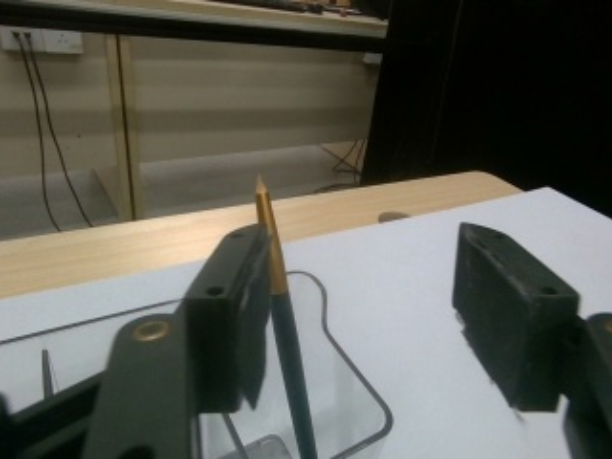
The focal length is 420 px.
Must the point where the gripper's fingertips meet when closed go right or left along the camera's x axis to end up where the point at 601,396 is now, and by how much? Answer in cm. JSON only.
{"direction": "right", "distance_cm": 2.8}

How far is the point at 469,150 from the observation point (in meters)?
1.390

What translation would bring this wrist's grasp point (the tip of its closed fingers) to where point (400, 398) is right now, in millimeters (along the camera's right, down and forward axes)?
(39, 88, 119)

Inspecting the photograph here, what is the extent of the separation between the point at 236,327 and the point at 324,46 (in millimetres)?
1133

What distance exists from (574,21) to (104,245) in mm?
1216

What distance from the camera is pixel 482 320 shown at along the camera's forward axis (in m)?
0.087

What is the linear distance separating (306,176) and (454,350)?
182.8 centimetres

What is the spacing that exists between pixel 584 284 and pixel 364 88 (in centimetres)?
160.2

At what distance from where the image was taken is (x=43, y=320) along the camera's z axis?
0.246m

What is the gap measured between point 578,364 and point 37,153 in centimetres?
141.2

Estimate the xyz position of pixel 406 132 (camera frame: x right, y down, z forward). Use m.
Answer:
(0.362, -0.348, 1.480)

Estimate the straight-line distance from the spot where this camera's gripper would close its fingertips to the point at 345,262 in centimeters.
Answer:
22.6

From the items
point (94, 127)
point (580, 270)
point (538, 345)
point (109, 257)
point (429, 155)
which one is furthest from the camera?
point (429, 155)

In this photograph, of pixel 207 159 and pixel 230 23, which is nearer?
pixel 230 23

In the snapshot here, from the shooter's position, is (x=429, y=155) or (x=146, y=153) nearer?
(x=146, y=153)

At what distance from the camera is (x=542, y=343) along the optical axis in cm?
7.1

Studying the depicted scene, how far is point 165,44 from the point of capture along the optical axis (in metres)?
1.267

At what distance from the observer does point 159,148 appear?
141.6 cm

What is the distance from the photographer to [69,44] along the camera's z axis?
109.6 centimetres

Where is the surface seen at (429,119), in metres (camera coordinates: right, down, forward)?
(0.446, -0.398, 1.482)

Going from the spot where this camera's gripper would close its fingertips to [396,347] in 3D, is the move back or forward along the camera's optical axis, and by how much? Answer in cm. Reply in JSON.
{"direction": "forward", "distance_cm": 15.3}

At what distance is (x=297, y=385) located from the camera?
0.473 ft

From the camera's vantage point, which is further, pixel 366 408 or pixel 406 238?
pixel 406 238

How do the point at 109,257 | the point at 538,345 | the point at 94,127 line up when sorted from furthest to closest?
the point at 94,127 > the point at 109,257 > the point at 538,345

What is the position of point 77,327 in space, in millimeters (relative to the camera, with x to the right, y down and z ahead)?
(-132, 57, 244)

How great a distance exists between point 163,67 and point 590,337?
55.96 inches

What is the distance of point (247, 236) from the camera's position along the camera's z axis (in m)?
0.103
